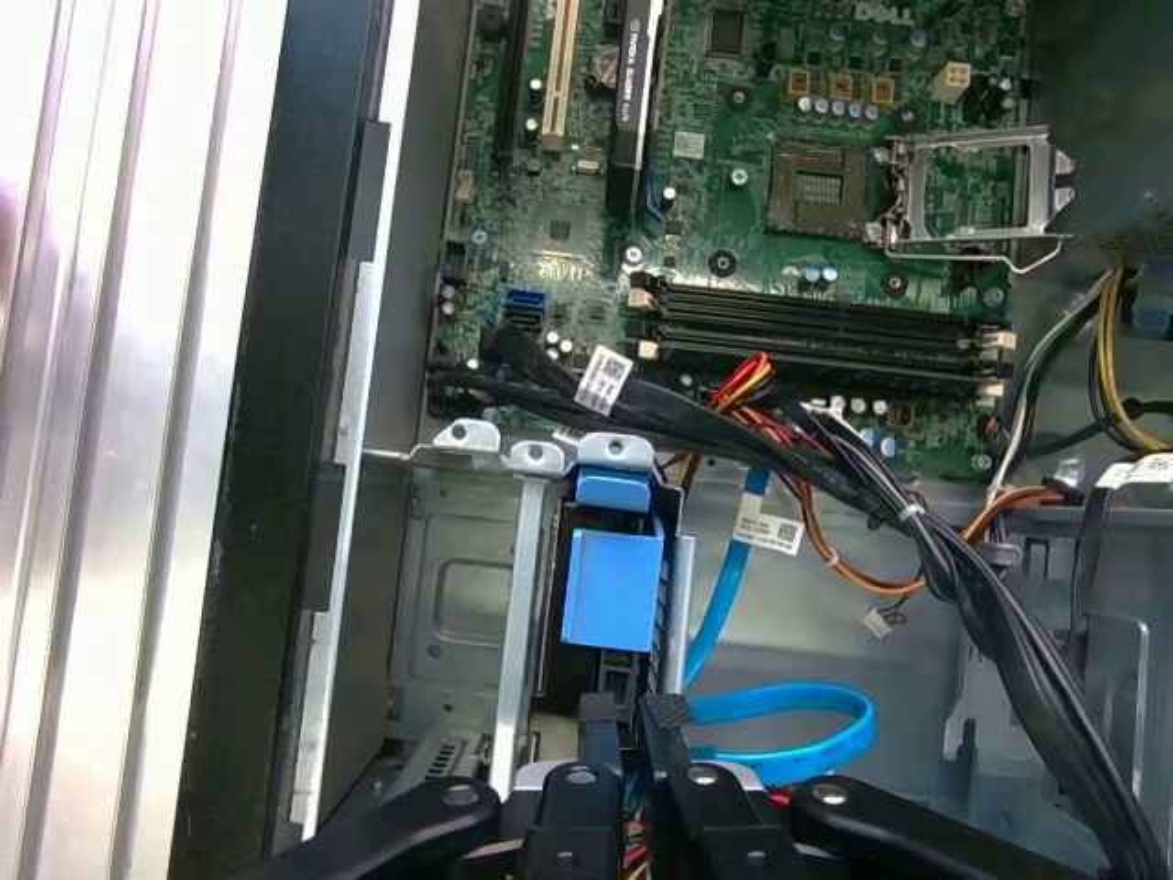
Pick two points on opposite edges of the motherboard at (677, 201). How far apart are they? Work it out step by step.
Real span ≈ 23.9 cm
Endpoints: (454, 173), (1016, 244)
Span in pixels = sqrt((1016 - 454)^2 + (244 - 173)^2) = 566 px
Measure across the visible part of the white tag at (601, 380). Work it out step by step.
Real span ≈ 2.0 cm
Endpoints: (588, 408), (616, 352)
Span in pixels = sqrt((616 - 588)^2 + (408 - 352)^2) = 63 px
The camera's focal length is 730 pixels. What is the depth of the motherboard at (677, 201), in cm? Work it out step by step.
Depth = focal length * real span / span in pixels = 730 * 23.9 / 566 = 30.8 cm
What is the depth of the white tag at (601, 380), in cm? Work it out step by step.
Depth = focal length * real span / span in pixels = 730 * 2.0 / 63 = 23.2 cm
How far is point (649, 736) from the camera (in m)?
0.14
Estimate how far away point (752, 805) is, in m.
0.10
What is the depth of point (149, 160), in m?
0.33
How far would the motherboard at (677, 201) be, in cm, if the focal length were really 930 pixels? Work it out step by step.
Depth = focal length * real span / span in pixels = 930 * 23.9 / 566 = 39.3 cm
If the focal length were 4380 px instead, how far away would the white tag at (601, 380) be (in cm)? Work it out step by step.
Depth = focal length * real span / span in pixels = 4380 * 2.0 / 63 = 139.0 cm
